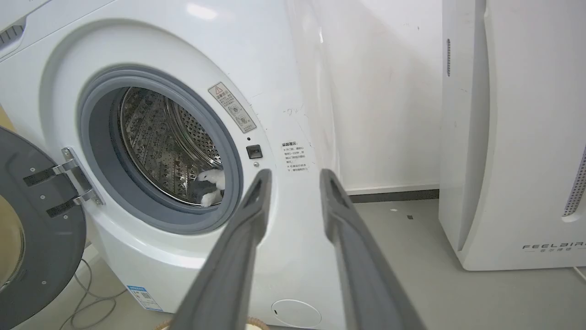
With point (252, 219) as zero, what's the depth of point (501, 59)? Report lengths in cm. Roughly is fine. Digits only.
27
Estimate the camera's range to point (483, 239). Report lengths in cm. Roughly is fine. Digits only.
52
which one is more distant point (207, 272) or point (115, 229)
point (115, 229)
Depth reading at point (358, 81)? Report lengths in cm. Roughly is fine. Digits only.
75
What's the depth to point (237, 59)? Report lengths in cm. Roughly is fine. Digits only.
28
